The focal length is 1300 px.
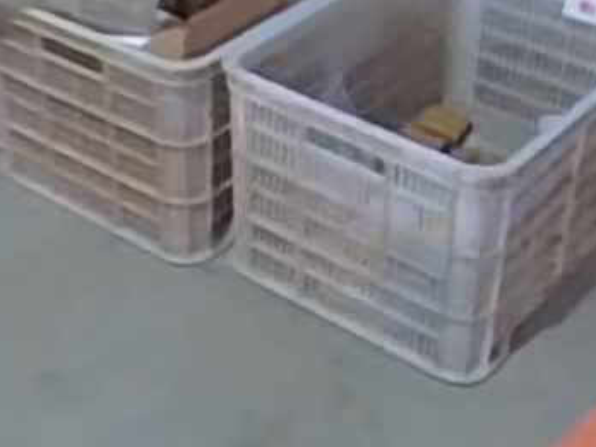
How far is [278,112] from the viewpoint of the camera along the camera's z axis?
1.638 m

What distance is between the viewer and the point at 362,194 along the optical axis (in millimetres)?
1645

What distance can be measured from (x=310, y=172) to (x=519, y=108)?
67.7cm

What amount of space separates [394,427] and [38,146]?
2.327 ft

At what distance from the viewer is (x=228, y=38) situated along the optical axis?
5.733ft

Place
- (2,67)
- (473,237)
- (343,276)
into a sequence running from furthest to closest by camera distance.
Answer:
1. (2,67)
2. (343,276)
3. (473,237)

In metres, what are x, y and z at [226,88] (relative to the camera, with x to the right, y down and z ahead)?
(-0.094, -0.178, 1.703)

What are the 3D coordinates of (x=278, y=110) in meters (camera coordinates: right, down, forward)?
(-0.025, -0.143, 1.637)

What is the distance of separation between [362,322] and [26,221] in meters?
0.543

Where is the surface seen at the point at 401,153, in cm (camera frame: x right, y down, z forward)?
(12.2, -8.3, 153.1)

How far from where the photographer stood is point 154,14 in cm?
181.0

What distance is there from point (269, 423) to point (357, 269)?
9.86 inches

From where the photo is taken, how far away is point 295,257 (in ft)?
5.769

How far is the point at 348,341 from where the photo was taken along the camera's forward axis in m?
1.724

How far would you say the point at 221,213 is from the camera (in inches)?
70.28

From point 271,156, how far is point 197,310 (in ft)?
0.793

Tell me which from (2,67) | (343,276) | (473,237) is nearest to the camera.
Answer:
(473,237)

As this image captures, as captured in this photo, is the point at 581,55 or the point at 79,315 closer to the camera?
the point at 79,315

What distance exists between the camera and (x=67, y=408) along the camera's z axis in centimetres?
158.1

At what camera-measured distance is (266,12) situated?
1.825 metres

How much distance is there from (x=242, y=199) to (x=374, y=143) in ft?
0.853

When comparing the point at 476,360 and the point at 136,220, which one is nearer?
the point at 476,360

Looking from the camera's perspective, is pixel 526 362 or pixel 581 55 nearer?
pixel 526 362
